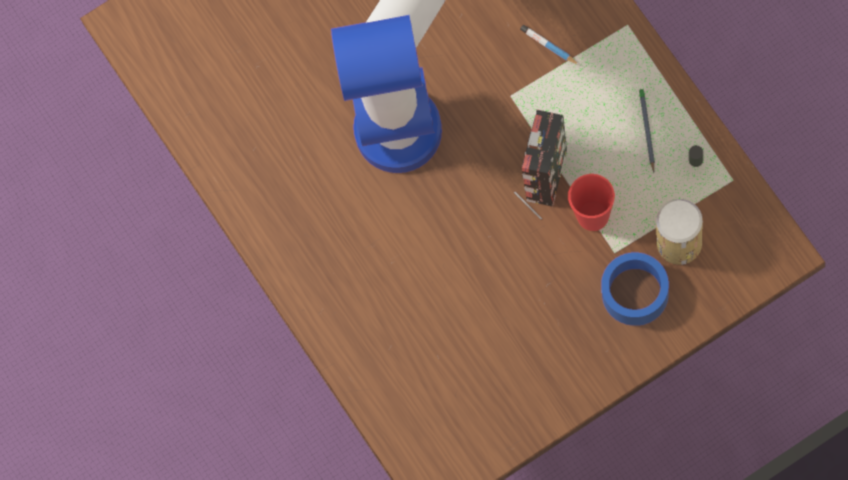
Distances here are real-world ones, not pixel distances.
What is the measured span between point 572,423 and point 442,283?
0.939 ft

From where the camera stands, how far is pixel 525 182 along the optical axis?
519.9 cm

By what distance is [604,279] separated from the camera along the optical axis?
5199 mm

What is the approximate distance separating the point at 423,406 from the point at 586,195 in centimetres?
39.2

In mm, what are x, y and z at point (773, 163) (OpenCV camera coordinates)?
(583, -128, 5959)

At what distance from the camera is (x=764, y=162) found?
5961mm

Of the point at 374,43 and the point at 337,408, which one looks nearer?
the point at 374,43

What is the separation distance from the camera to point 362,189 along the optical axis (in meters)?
5.314

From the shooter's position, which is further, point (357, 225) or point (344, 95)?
point (357, 225)

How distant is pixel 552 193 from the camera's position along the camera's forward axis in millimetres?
5239

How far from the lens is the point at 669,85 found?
532.7cm

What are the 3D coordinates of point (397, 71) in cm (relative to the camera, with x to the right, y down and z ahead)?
(-3.5, -22.5, 477.0)

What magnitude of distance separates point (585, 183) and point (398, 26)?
1.807ft

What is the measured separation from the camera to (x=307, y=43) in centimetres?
538.6

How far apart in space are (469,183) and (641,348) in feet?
1.179

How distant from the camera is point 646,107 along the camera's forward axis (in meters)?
5.313

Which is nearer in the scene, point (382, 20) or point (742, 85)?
point (382, 20)
